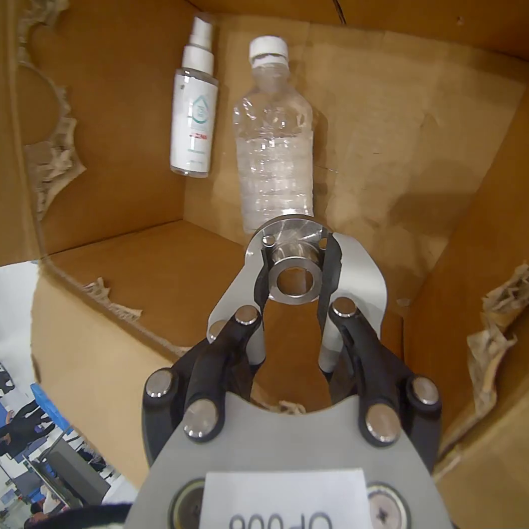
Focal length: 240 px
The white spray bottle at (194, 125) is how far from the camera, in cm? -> Around 22.8 cm.
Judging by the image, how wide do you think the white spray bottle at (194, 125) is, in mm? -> My estimate is 40 mm.
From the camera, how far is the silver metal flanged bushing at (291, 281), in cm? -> The silver metal flanged bushing at (291, 281) sits about 14.1 cm away.
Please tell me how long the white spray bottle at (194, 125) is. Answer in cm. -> That's around 14.9 cm.
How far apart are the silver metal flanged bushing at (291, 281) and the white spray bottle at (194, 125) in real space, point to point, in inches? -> My estimate is 7.5 in.
